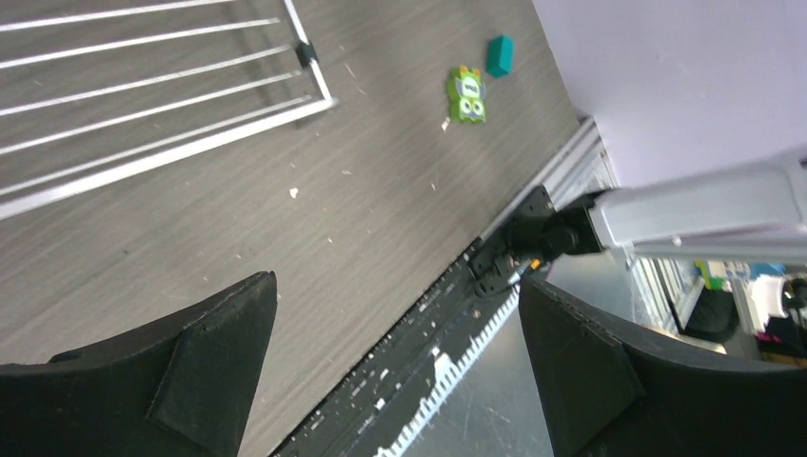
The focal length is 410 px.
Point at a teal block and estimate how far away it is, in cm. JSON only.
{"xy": [502, 47], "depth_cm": 57.5}
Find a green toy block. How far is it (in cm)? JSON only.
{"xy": [463, 86], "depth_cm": 53.5}
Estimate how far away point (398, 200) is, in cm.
49.5
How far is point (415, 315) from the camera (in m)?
0.507
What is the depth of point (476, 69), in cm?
57.7
